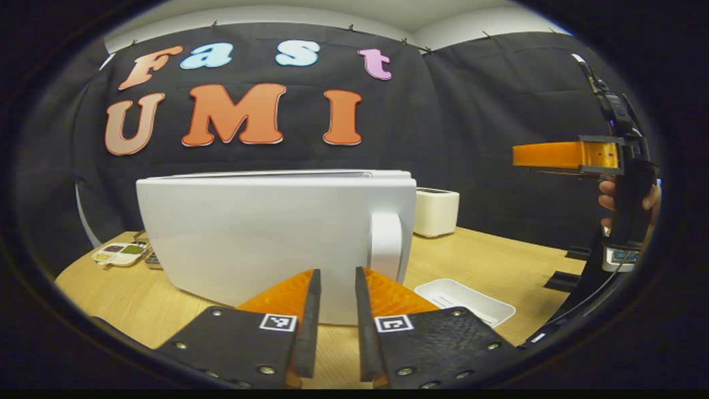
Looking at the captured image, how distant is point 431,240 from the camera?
0.605 meters

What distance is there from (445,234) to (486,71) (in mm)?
1104

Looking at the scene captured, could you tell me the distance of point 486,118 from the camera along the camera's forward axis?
894 mm

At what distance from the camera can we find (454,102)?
1.037m

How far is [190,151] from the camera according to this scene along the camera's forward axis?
600mm

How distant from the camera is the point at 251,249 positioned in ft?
0.566

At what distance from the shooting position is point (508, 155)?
2.669 feet

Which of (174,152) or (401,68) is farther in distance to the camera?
(401,68)

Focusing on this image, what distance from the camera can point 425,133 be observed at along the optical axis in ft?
3.540

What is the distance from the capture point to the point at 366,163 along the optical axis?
37.01 inches

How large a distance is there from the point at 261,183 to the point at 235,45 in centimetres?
97.8

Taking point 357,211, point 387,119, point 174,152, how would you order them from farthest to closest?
point 387,119, point 174,152, point 357,211

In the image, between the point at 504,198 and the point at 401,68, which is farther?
the point at 401,68

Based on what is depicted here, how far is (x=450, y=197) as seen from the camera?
1.950ft

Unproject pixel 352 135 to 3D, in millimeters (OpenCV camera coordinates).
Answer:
(-6, -314, 890)

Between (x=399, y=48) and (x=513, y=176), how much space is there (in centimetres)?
101.2

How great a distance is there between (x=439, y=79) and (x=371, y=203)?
4.518ft

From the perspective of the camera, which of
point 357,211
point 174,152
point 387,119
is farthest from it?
point 387,119

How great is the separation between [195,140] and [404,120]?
0.957 metres

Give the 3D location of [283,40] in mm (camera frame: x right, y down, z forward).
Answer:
(-302, -825, 688)

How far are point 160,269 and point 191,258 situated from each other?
0.803 ft

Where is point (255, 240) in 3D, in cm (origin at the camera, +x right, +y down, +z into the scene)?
(-8.4, 4.2, 16.9)

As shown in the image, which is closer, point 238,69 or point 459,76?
point 238,69
